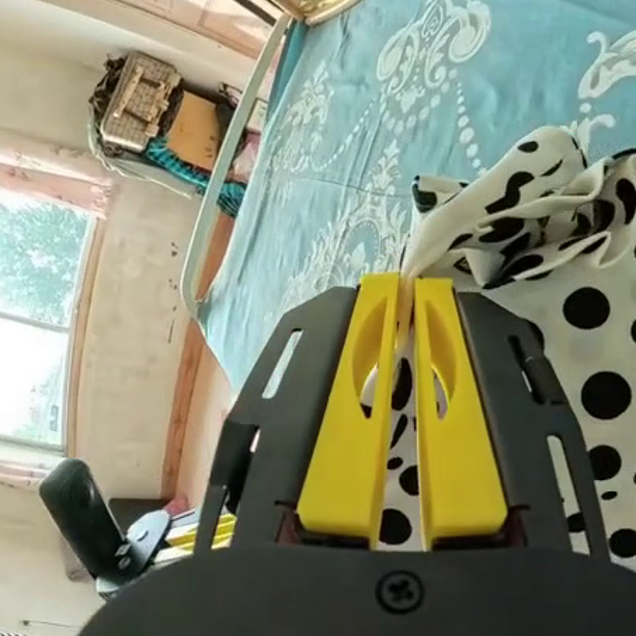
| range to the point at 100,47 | 2.36 metres. |
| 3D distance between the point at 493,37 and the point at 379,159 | 0.28 metres. |
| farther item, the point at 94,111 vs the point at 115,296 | The point at 115,296. |
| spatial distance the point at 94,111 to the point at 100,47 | 0.50 metres. |
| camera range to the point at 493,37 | 0.44 metres. |
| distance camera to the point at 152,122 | 2.60 metres. |
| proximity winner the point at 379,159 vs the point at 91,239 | The point at 379,159. |
